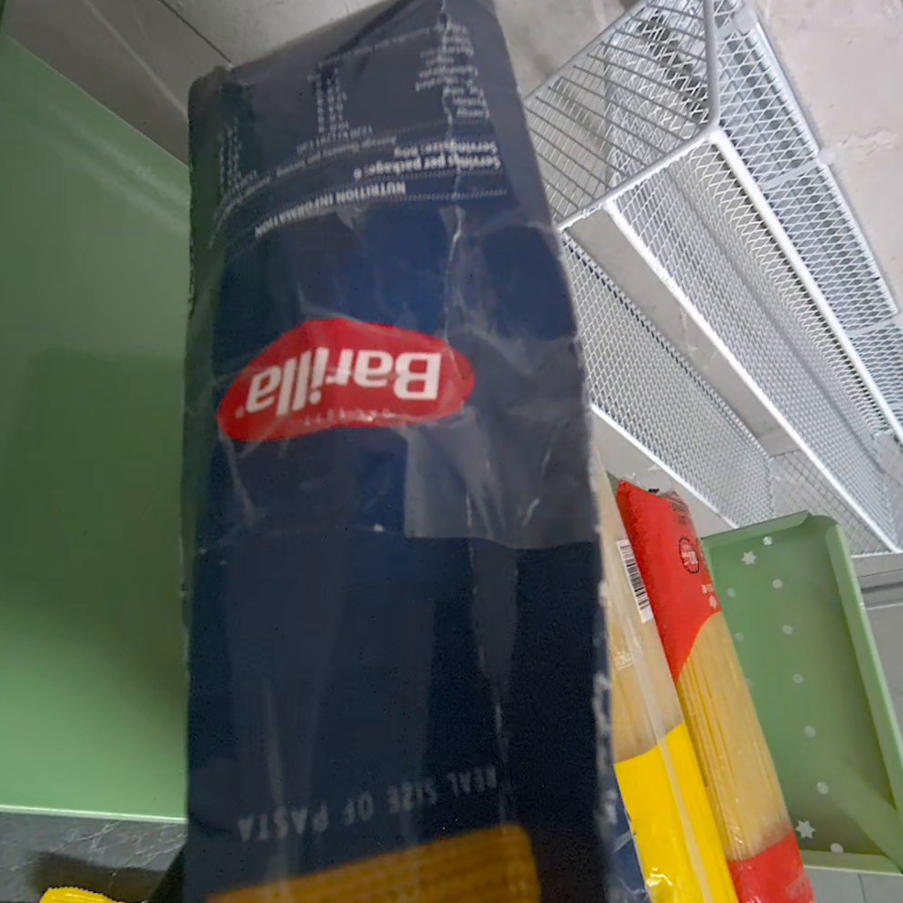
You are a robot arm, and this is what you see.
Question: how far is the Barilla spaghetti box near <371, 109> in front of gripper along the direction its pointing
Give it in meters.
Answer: 0.039 m

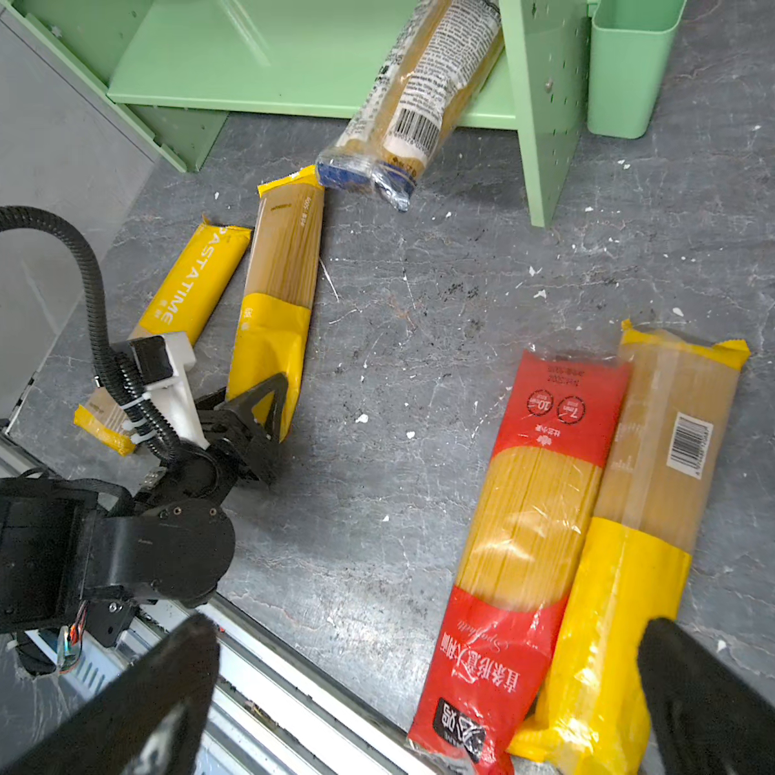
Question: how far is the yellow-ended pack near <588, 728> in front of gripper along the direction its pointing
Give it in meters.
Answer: 0.085 m

